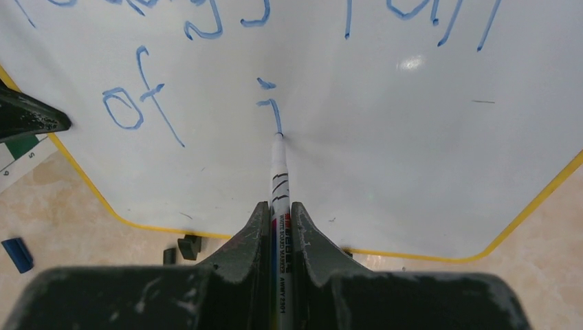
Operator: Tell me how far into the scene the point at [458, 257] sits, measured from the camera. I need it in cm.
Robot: ~26.1cm
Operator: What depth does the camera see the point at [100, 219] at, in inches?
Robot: ~12.8in
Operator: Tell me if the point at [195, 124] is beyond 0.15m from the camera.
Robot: Yes
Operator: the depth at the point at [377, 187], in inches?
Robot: ~8.2in
